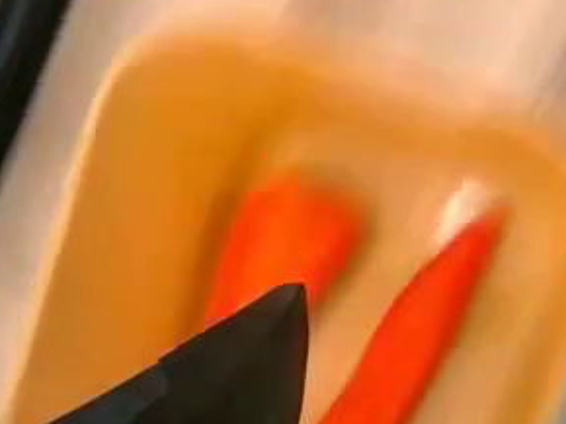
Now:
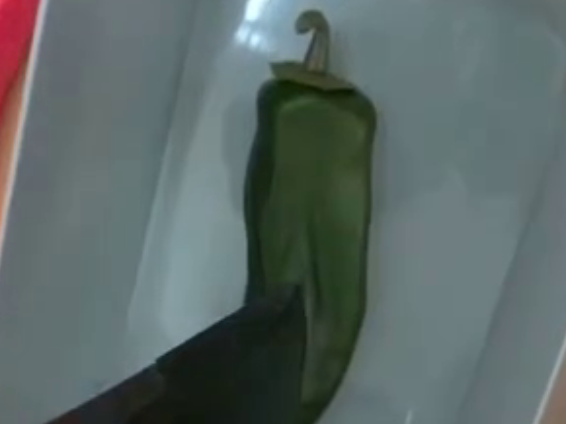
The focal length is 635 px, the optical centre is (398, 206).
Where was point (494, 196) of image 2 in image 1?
out of view
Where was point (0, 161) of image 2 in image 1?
out of view
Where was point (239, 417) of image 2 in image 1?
on the gripper
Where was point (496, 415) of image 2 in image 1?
out of view
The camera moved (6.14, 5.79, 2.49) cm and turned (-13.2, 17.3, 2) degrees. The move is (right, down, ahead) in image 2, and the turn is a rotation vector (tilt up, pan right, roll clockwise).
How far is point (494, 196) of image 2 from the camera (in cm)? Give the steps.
In image 1: out of view, so can't triangulate
Estimated depth: about 21.9 cm
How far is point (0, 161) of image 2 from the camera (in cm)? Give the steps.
In image 1: out of view, so can't triangulate
Estimated depth: about 20.5 cm
